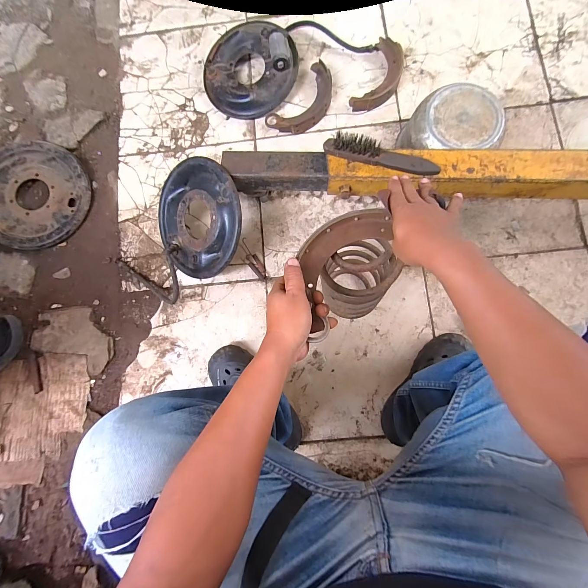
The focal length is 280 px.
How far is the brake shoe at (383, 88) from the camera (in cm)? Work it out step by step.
Edge pixels: (392, 40), (358, 112)
Physical size across the line of sight ≈ 22.1 cm
Apparent size = √((392 - 358)² + (112 - 40)²) = 80 px
Depth = focal length · physical size / apparent size = 280 · 22.1 / 80 = 77.3 cm
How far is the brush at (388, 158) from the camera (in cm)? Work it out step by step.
Edge pixels: (325, 141), (440, 168)
Physical size across the line of sight ≈ 24.1 cm
Apparent size = √((440 - 325)² + (168 - 141)²) = 118 px
Depth = focal length · physical size / apparent size = 280 · 24.1 / 118 = 57.2 cm
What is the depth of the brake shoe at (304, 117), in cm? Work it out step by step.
Edge pixels: (325, 64), (268, 127)
Physical size across the line of sight ≈ 23.7 cm
Apparent size = √((325 - 268)² + (127 - 64)²) = 85 px
Depth = focal length · physical size / apparent size = 280 · 23.7 / 85 = 78.1 cm
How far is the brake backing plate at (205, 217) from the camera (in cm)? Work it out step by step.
Edge pixels: (200, 157), (200, 279)
Physical size across the line of sight ≈ 28.9 cm
Apparent size = 279 - 157 = 122 px
Depth = focal length · physical size / apparent size = 280 · 28.9 / 122 = 66.3 cm
